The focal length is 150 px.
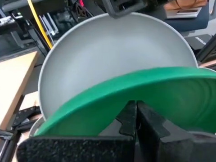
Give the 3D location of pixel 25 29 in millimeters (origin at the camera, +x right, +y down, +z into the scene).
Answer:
(-355, -221, 647)

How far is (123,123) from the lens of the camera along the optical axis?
2.73 inches

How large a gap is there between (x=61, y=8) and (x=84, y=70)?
0.46 metres

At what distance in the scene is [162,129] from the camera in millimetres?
62

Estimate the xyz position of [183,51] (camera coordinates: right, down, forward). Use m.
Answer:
(0.118, -0.046, 0.220)

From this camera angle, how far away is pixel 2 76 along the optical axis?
762 millimetres

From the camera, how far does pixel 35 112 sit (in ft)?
1.49

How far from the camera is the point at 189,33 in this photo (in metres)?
1.14

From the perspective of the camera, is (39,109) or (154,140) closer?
(154,140)

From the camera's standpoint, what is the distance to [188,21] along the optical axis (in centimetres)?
106.6

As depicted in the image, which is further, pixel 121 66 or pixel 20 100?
pixel 20 100

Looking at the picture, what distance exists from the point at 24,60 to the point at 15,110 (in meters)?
0.39

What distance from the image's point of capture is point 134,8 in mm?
135

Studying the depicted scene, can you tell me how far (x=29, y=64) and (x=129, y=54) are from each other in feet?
2.40

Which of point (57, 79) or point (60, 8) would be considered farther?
point (60, 8)

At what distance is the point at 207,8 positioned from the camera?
3.706 feet

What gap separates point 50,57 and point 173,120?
177 mm
